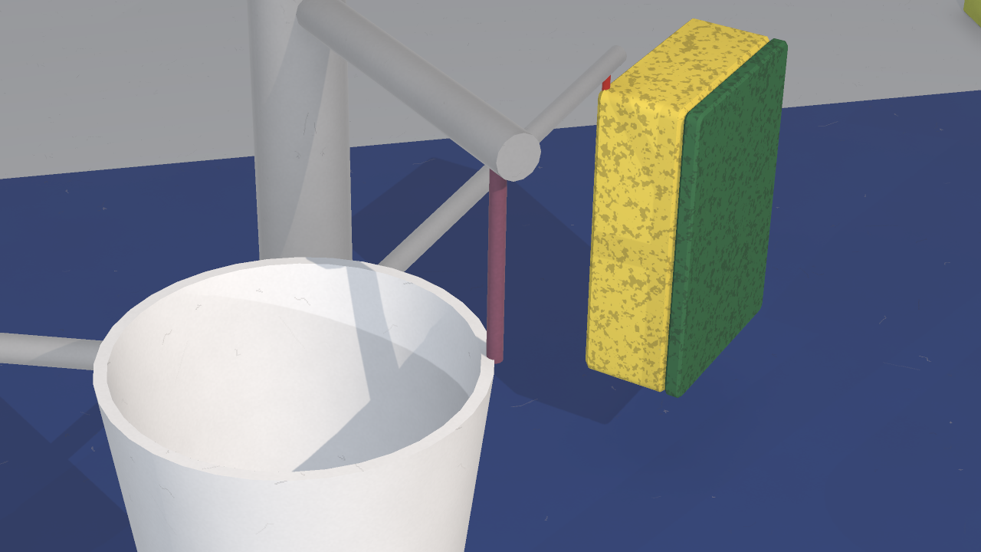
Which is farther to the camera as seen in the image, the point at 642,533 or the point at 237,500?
the point at 642,533

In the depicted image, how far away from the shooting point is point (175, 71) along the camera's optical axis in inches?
103.72

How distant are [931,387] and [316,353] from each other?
1.233 feet

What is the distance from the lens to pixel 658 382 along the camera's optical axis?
729 millimetres

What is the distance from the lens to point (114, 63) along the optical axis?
2.653 meters

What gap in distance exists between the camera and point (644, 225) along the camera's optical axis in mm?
701

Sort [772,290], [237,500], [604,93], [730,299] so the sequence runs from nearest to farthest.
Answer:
[237,500]
[604,93]
[730,299]
[772,290]

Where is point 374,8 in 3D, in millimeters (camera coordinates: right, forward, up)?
(-160, 2813, 369)

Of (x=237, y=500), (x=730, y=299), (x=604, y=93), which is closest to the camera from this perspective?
(x=237, y=500)

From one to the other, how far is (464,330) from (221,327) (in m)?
0.062

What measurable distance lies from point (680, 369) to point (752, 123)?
0.298 feet

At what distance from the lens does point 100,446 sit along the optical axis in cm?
76.2

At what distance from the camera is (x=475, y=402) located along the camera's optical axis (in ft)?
1.443

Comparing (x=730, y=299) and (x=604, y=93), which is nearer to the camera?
(x=604, y=93)

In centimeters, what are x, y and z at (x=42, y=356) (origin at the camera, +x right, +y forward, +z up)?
(-12.1, 55.0, -2.2)

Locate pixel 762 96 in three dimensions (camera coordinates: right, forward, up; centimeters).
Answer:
(9.6, 71.6, 6.3)

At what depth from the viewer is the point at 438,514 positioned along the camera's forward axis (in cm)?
44.3

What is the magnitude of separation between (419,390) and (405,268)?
0.100 m

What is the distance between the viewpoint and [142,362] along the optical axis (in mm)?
471

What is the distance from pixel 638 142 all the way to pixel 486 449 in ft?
0.474

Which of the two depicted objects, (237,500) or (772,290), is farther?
(772,290)

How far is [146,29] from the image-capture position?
2744 mm

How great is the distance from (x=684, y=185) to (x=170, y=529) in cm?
29.5
